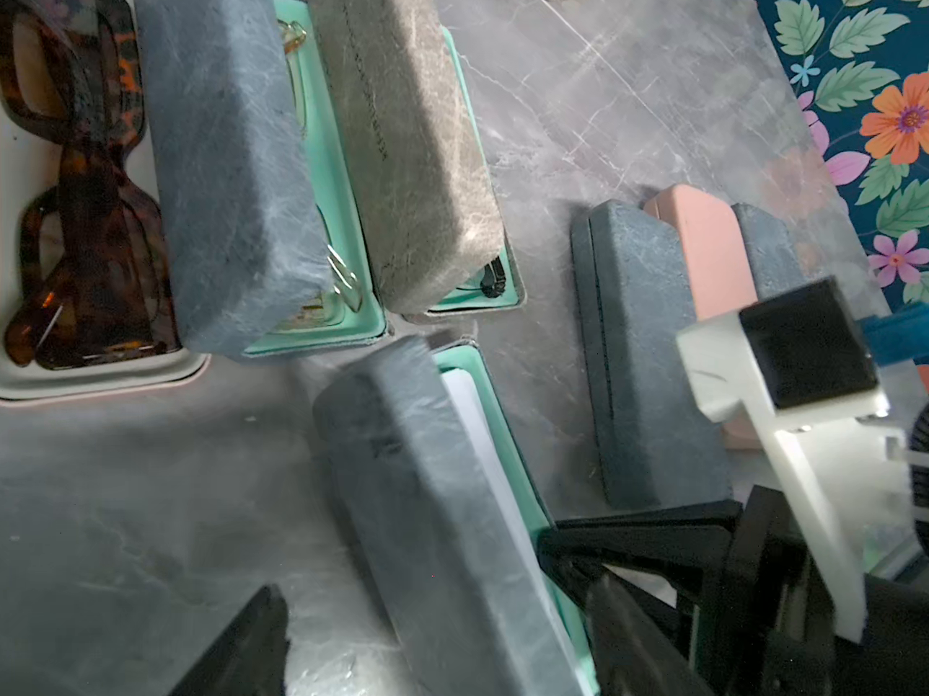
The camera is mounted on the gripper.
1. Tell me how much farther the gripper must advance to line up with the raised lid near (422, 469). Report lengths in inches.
About 1.8 in.
